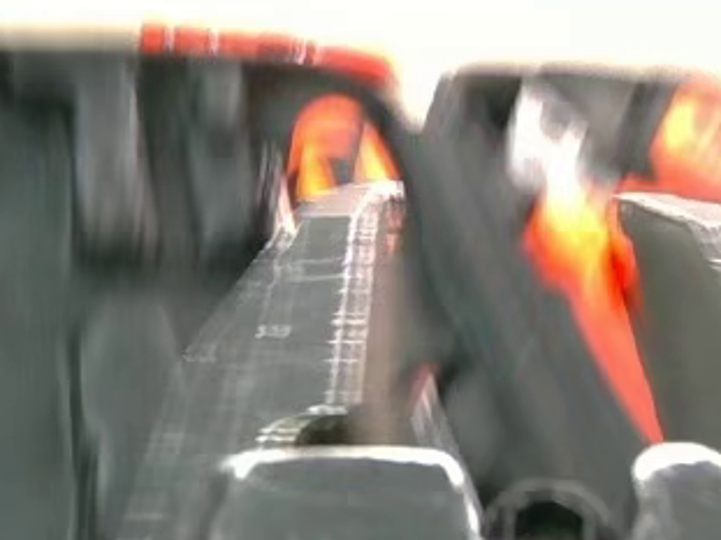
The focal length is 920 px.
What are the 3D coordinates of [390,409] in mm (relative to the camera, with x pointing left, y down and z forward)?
(-2, 10, 69)

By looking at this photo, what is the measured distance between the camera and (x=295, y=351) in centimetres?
6.9

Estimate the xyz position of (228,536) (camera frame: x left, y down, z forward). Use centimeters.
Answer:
(0.8, 1.6, 5.9)

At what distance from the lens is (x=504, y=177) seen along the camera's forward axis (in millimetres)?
263

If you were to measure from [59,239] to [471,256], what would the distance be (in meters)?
0.10

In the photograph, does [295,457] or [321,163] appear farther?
[321,163]

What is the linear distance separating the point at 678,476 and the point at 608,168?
0.763 ft

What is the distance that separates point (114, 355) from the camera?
0.647 feet

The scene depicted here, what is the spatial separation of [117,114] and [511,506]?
0.663 ft

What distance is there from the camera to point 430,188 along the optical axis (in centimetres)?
24.9

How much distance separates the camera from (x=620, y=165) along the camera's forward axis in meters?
0.28

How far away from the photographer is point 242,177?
0.24 meters

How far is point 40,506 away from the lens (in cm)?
18.3

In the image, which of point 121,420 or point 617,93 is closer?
point 121,420

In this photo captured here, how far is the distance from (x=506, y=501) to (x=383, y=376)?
13 millimetres

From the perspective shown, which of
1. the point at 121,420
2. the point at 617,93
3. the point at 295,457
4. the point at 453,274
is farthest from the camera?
the point at 617,93

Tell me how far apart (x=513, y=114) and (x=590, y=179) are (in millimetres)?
33

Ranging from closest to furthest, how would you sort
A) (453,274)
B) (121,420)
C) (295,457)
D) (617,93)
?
(295,457)
(121,420)
(453,274)
(617,93)

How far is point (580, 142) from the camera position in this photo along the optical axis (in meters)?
0.28

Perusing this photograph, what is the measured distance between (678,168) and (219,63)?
0.477ft

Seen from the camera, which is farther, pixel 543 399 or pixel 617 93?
pixel 617 93

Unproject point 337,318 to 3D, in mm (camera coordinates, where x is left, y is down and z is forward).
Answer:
(2, 4, 72)

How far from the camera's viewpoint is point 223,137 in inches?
9.94
